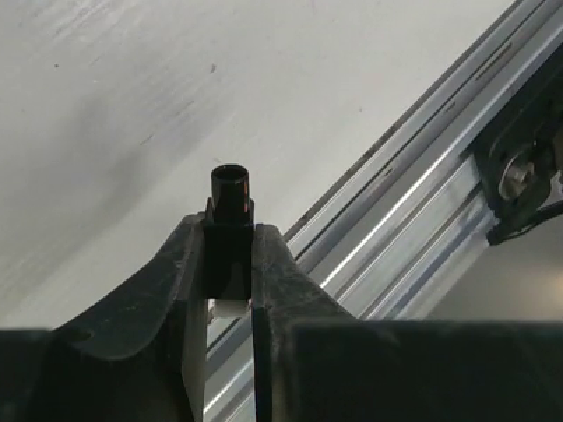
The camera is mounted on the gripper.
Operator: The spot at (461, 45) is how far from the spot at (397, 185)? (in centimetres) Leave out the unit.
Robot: 6.8
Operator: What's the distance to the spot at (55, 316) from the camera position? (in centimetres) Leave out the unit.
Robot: 17.2
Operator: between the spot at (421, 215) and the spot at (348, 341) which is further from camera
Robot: spot at (421, 215)
